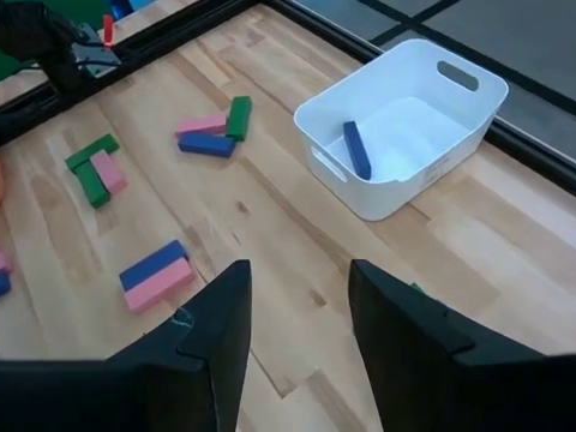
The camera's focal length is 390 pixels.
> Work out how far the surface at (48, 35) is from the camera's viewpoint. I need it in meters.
0.532 m
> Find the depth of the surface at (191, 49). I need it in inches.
26.1 in
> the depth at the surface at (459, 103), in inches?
18.4 in
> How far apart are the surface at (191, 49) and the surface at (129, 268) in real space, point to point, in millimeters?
420 mm
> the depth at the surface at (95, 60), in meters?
0.620 m
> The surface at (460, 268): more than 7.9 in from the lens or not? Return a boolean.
True
